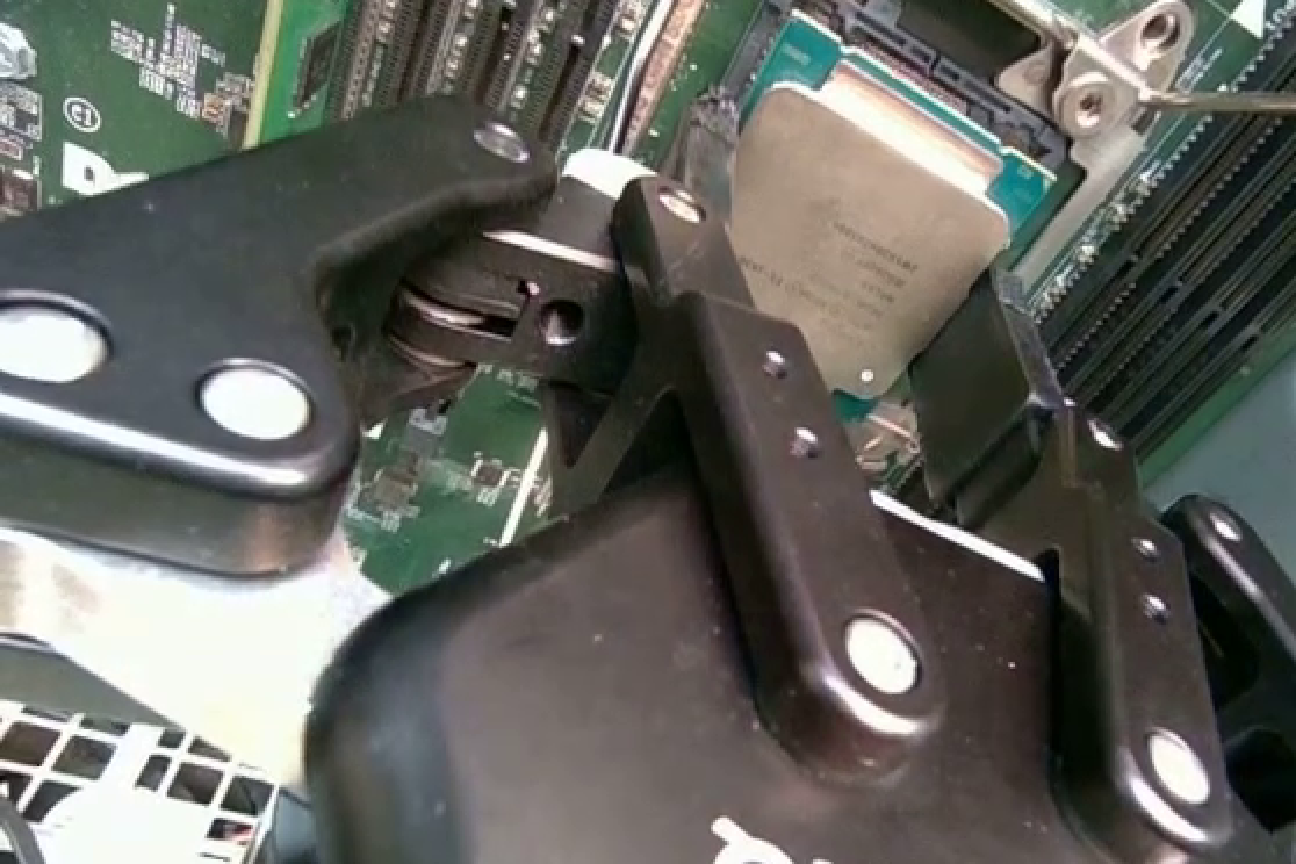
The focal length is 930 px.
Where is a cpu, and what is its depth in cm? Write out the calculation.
Location: (872, 219)
Opposite edges: (741, 142), (965, 297)
Apparent span = √((965 − 741)² + (297 − 142)²) = 272 px
Actual span ≈ 4.0 cm
Depth = focal length × actual span ÷ apparent span = 930 × 4.0 ÷ 272 = 13.7 cm
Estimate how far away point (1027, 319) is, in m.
0.13
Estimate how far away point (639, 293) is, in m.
0.09
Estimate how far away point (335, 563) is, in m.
0.07
